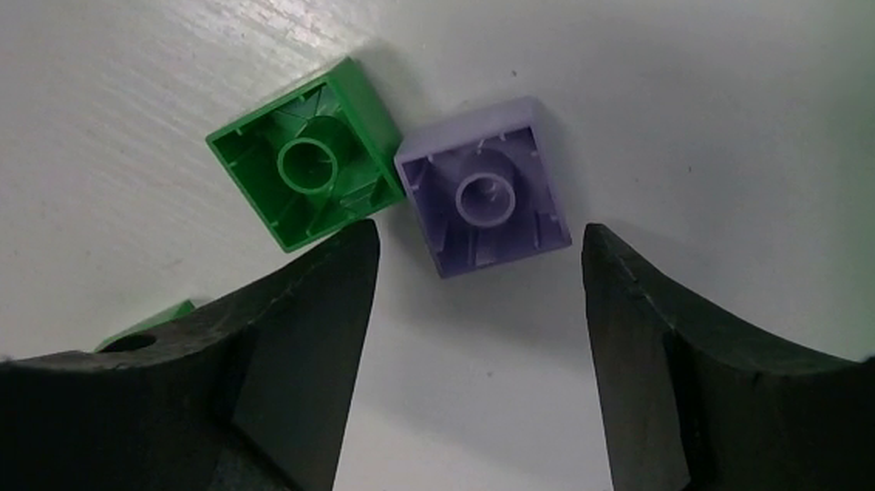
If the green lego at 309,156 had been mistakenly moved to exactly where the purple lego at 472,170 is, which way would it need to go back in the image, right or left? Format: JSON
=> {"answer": "left"}
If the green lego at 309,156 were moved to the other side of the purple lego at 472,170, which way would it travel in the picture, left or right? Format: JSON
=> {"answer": "right"}
